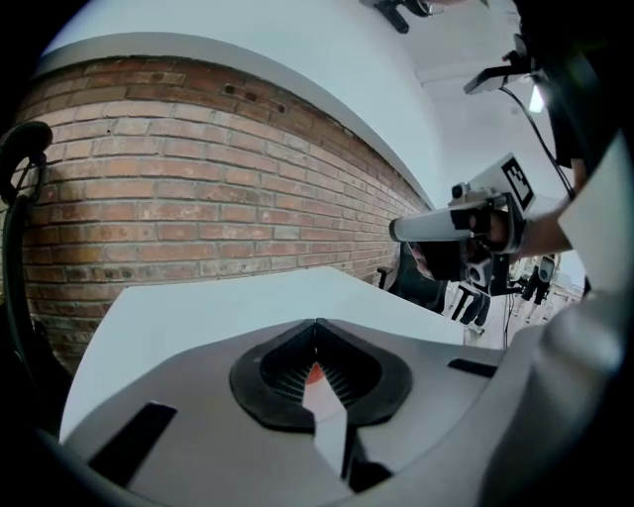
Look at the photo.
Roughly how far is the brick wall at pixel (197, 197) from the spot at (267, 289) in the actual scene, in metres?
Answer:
0.335 metres
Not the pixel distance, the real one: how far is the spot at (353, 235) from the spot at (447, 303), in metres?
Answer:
2.202 metres
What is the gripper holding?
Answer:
It seems to have a thin white piece with a red tip between its black jaws.
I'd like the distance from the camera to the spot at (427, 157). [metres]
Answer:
1.180 metres
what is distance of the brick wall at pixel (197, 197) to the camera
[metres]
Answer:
0.337 metres
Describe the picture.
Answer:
A fisheye view from a gripper shows a white table by a brick wall, with chairs and someone's arm holding a device on the right.
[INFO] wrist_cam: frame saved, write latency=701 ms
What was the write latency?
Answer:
The write latency was 701 ms.
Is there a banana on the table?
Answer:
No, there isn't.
